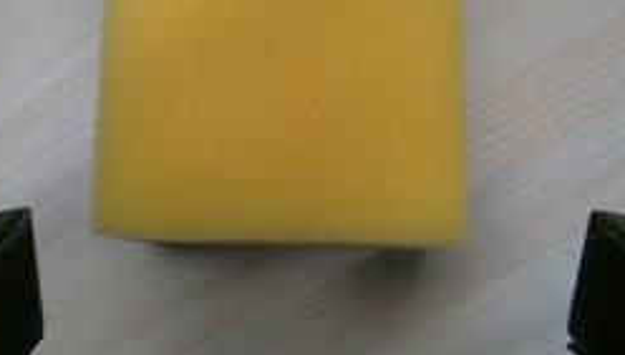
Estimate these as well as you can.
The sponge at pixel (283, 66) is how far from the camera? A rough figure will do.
10cm
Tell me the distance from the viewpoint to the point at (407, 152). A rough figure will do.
10cm
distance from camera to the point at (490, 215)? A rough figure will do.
13cm
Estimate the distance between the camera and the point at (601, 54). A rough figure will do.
14cm
